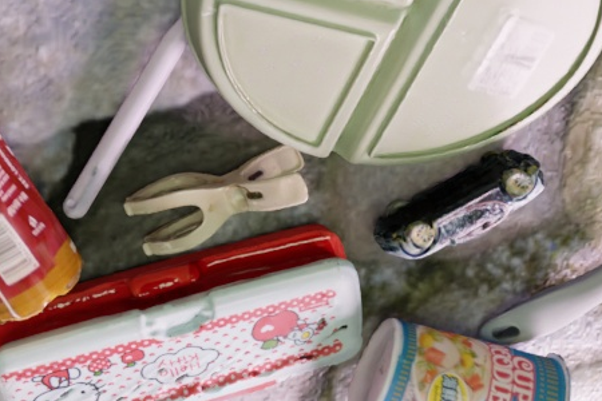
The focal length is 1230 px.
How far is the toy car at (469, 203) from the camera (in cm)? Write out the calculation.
Opposite edges: (382, 249), (539, 163)
True span ≈ 10.4 cm
Span in the image = √((539 − 382)² + (249 − 163)²) = 179 px
Depth = focal length × true span / span in the image = 1230 × 10.4 / 179 = 71.5 cm
